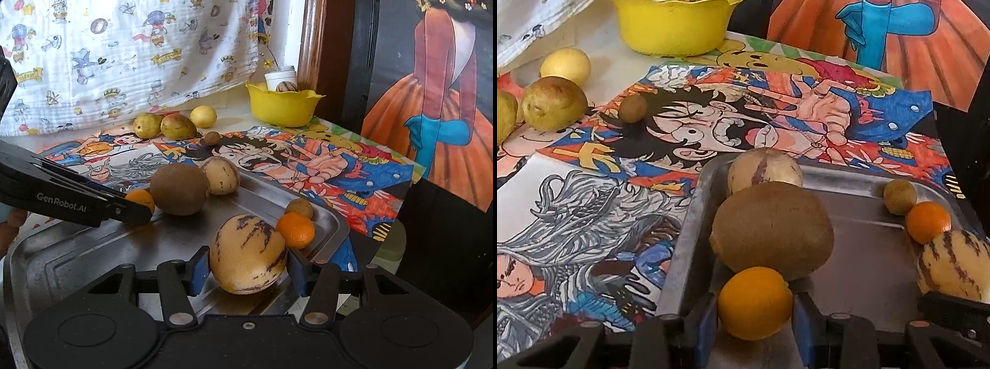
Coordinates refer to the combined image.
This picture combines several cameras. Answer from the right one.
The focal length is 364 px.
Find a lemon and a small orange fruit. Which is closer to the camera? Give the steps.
Lemon: pixel (565, 65), depth ≈ 34.6 cm
Small orange fruit: pixel (754, 303), depth ≈ 14.3 cm
Depths: 14.3 < 34.6
Closer to the camera: small orange fruit
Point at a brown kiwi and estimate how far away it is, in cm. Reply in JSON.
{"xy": [771, 236], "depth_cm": 17.7}
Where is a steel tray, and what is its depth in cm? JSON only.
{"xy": [855, 245], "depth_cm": 23.3}
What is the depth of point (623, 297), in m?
0.165
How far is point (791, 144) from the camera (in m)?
0.333
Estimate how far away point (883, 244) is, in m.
0.237
